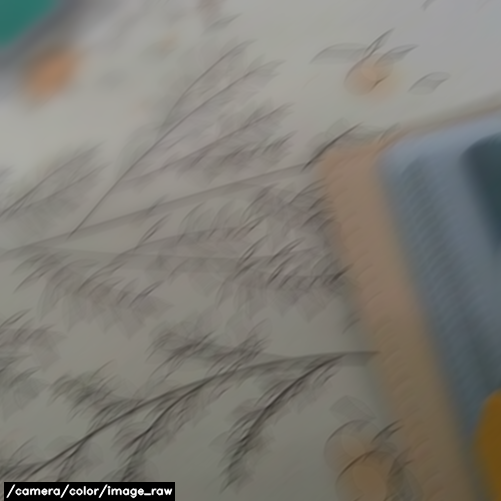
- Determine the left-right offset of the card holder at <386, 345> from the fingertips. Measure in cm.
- 3.8 cm right.
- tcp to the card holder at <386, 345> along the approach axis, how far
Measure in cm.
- 2.6 cm.
